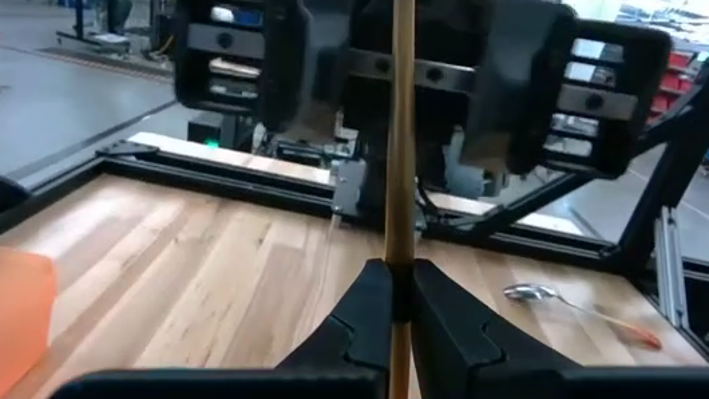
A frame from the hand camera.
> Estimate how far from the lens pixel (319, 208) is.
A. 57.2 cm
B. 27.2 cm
A.
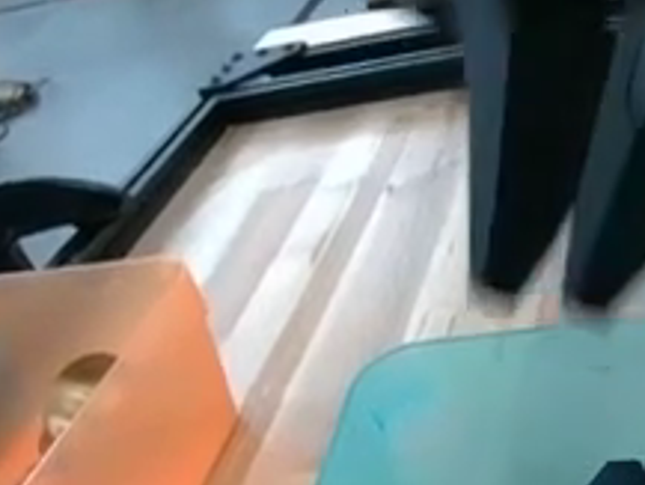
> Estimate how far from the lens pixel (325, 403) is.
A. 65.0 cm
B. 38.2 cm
B.
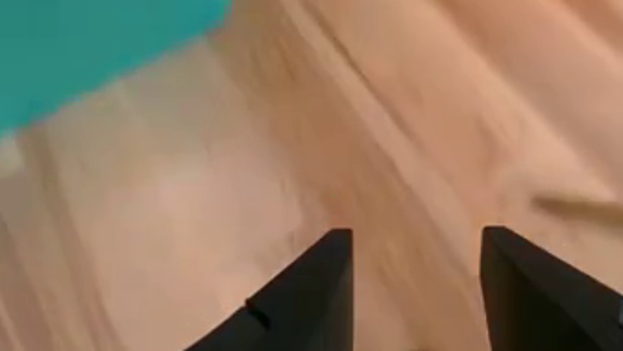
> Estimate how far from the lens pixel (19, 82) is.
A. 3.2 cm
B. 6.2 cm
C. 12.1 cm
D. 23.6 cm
D.
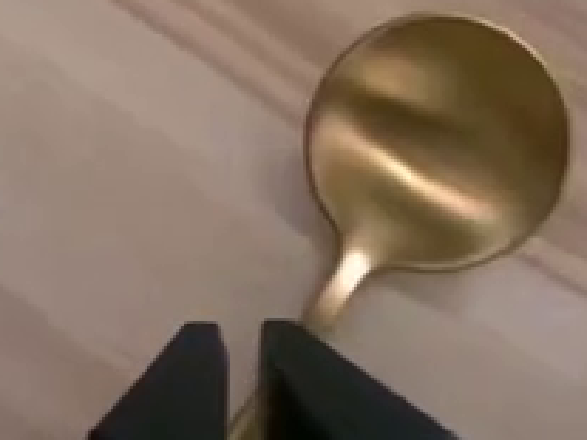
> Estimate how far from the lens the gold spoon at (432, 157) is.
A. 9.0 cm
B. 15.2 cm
B.
